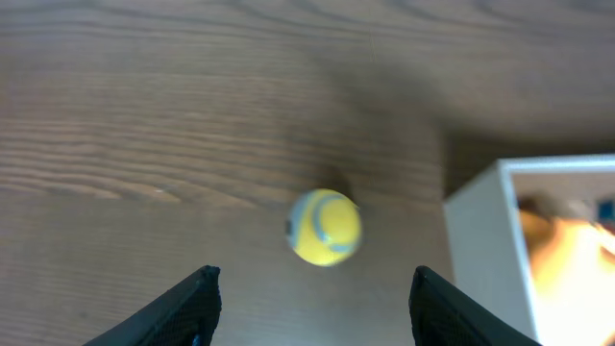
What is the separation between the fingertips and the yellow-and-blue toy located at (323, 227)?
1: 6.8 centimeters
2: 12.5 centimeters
2

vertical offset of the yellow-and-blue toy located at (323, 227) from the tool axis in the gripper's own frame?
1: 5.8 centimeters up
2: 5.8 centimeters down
2

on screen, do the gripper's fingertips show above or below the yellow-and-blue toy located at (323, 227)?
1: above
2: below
2

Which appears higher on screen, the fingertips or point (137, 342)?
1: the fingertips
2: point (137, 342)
1

